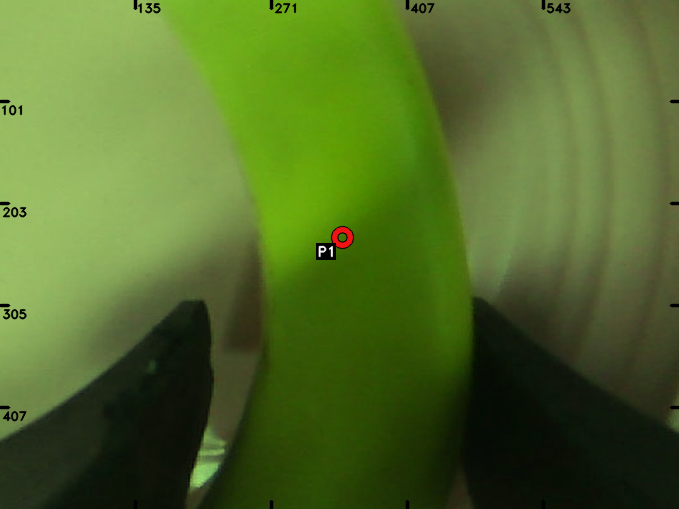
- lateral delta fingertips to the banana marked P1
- right by 2mm
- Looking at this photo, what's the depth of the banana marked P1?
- 94mm
